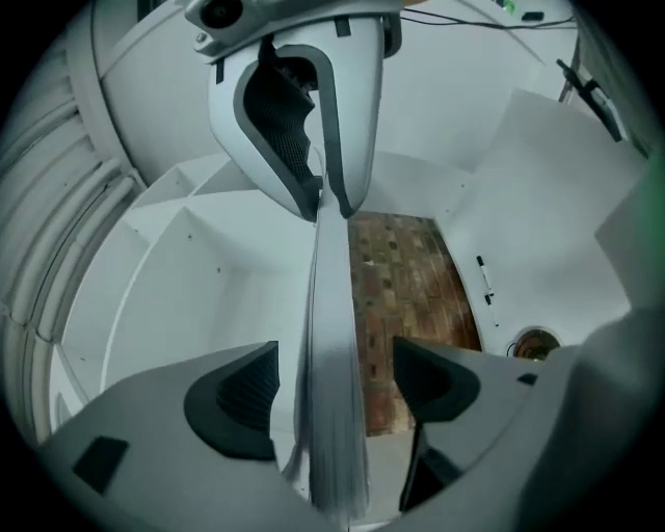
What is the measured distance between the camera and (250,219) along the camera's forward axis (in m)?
0.278

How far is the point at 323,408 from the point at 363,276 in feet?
1.455

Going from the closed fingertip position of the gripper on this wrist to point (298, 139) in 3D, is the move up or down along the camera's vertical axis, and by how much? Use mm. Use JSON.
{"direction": "up", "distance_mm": 139}

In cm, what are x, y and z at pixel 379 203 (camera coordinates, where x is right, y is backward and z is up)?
(16.6, -52.6, 21.3)

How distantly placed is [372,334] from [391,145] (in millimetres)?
550

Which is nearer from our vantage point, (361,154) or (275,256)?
(361,154)

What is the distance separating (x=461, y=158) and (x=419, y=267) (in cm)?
40.8

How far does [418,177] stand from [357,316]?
1.560 feet

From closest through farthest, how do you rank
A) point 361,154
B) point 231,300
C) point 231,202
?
point 361,154 < point 231,202 < point 231,300

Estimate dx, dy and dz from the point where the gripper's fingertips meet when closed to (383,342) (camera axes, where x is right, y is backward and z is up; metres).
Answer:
(0.130, -0.277, -0.163)

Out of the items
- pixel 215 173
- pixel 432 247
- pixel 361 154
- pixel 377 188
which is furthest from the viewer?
pixel 432 247

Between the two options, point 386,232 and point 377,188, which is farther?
point 386,232

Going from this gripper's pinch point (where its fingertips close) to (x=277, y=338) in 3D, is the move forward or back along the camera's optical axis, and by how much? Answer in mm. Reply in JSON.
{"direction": "forward", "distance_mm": 232}

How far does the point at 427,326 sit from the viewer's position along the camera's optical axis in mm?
411

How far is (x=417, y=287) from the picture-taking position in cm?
48.1

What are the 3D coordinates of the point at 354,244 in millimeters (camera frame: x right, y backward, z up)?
(79, -561, 66)

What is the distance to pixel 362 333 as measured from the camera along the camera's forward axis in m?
0.399

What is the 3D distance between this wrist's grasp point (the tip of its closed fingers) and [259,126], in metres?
0.148

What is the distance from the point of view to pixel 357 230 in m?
0.601

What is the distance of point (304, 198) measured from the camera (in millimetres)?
86

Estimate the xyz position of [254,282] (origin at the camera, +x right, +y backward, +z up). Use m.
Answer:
(-0.223, -0.414, -0.055)

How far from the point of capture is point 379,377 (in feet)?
1.106

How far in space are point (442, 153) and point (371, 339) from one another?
60.5cm

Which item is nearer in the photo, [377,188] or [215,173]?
[215,173]

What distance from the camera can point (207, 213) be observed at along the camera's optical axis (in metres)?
0.258

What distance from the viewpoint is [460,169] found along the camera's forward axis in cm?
39.4

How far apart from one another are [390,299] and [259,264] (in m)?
0.394
